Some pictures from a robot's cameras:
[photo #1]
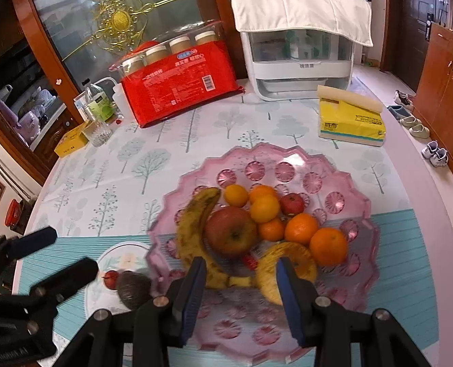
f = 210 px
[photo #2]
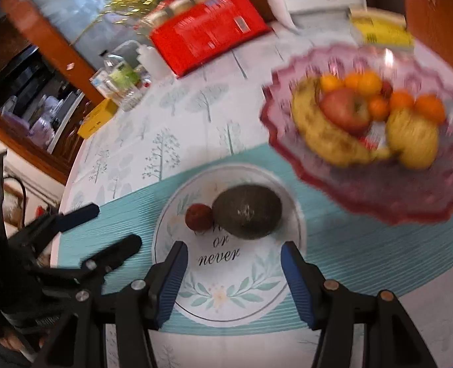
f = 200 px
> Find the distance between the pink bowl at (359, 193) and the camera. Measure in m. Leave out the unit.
0.139
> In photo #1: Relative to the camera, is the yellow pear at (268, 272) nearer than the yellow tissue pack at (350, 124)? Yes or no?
yes
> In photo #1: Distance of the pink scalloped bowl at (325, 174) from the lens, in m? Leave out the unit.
0.254
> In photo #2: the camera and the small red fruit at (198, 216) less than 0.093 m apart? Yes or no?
no
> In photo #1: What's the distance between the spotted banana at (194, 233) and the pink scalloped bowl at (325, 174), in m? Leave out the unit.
0.185
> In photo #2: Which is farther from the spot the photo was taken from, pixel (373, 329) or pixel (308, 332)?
pixel (308, 332)
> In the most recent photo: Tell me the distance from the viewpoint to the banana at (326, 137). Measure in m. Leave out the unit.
0.171
